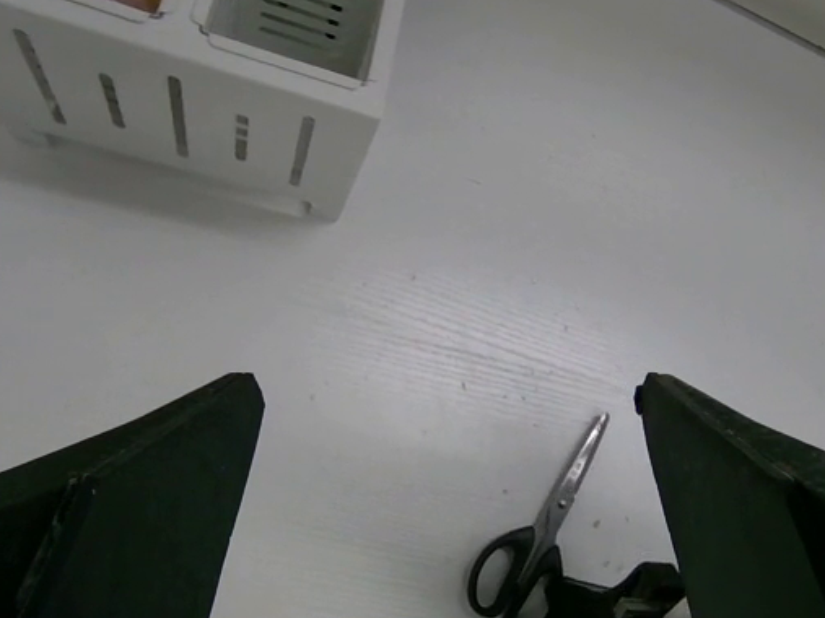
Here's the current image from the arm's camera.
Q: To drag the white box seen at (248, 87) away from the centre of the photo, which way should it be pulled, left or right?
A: left
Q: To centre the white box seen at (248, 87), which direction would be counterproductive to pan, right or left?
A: right
